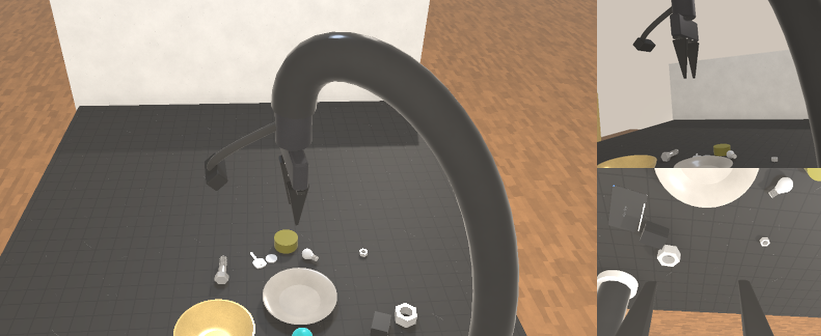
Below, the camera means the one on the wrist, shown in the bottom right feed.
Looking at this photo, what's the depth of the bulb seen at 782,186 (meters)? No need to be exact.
That's 0.33 meters.
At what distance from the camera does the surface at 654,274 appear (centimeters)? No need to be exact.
Depth: 51 centimeters.
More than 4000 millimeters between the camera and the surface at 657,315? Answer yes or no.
no
